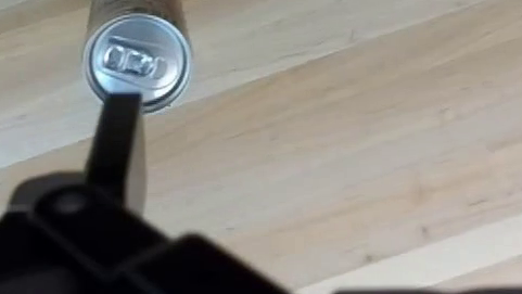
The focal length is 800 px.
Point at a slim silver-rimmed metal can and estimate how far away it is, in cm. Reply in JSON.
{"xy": [139, 60], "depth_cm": 37.5}
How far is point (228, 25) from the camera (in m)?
0.513
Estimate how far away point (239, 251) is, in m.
0.569
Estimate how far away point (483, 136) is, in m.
0.556
